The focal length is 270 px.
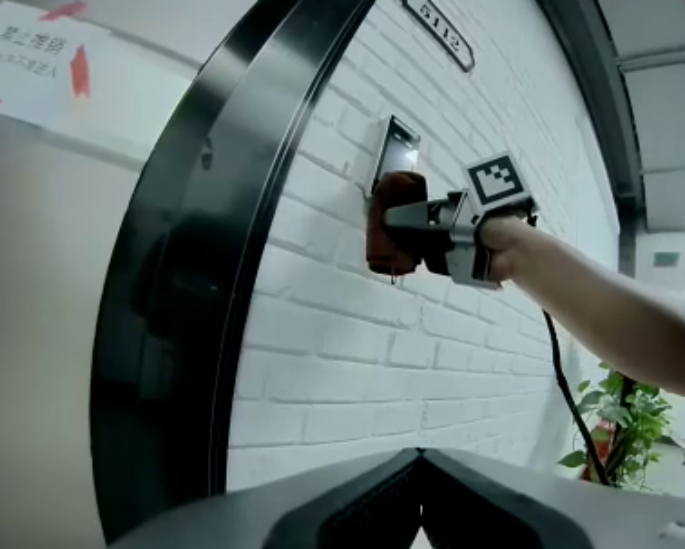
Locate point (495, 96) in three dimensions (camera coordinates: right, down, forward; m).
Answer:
(0.413, -0.553, 0.676)

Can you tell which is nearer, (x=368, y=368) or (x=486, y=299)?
(x=368, y=368)

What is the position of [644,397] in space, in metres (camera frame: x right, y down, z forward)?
(1.395, 0.549, 0.694)

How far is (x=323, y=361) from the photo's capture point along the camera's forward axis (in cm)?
37.9

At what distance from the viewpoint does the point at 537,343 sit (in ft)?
2.580

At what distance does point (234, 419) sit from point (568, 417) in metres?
1.808

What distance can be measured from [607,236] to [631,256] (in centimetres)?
123.0

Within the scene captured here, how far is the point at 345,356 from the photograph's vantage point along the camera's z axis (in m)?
0.398

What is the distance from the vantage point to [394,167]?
1.401 ft

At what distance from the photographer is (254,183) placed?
305 mm

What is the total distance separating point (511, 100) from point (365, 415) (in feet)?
3.351

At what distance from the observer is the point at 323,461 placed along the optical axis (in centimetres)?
36.4

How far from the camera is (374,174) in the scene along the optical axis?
406 millimetres

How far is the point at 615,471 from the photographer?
2.204 feet

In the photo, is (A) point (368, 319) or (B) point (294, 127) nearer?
(B) point (294, 127)

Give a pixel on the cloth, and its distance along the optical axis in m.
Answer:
(383,247), 0.370 m

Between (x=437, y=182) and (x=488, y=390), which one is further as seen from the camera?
(x=488, y=390)

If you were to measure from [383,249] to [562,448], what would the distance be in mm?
1833
